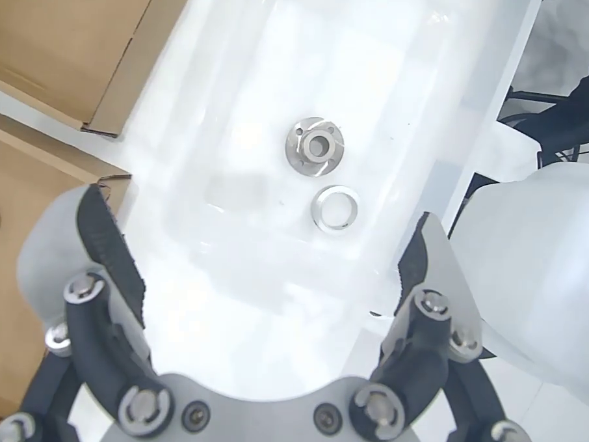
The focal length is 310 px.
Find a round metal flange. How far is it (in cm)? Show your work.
Pixel: (314, 147)
Opposite edges: (314, 117), (314, 176)
Size in the image = 176 - 117 = 59 px
Physical size ≈ 5.6 cm
Depth = focal length × physical size / size in the image = 310 × 5.6 / 59 = 29.4 cm
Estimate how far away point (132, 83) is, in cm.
26.2
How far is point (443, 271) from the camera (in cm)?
9.5
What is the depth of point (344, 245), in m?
0.317
